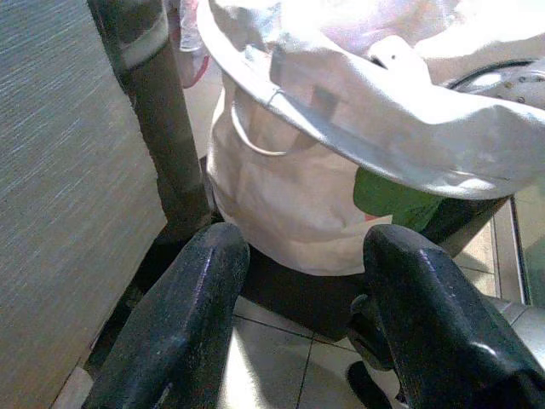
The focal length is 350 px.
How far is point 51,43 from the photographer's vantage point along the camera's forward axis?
0.14m

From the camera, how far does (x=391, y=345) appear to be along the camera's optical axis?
0.08 meters

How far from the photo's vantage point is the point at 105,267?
215mm

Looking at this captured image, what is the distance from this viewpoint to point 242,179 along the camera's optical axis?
0.42m

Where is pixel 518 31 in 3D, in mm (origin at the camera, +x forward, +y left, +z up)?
(292, -205, 146)

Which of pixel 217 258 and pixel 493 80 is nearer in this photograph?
pixel 217 258

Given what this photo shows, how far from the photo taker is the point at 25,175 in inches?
5.47

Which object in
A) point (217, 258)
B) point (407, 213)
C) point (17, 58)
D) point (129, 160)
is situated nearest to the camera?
point (217, 258)

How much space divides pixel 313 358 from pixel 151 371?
69.5 cm

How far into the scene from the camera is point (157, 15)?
24.2cm

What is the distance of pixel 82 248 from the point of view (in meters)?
0.19

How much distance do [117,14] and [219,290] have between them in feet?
0.61

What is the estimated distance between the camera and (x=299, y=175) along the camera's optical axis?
1.125 ft

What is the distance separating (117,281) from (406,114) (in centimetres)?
22.3

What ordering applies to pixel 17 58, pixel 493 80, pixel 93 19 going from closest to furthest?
pixel 17 58 → pixel 93 19 → pixel 493 80

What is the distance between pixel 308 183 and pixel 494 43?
0.20 m

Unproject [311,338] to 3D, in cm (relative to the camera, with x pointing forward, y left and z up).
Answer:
(70.5, -7.2, -27.4)

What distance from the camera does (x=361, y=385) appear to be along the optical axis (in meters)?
0.65

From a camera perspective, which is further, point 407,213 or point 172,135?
point 407,213

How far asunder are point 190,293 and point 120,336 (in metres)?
0.01

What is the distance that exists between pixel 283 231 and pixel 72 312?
0.28 m

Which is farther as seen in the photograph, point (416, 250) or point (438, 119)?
point (438, 119)

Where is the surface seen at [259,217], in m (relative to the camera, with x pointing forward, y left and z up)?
(0.449, 0.021, -0.018)
